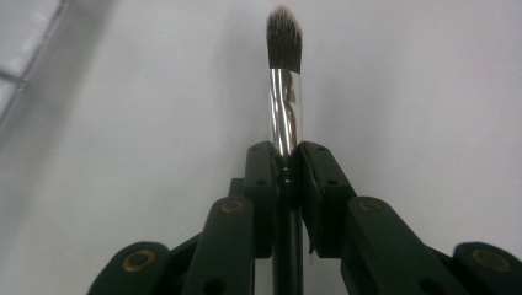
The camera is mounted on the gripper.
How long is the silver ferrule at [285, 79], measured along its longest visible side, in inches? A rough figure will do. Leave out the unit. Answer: 1
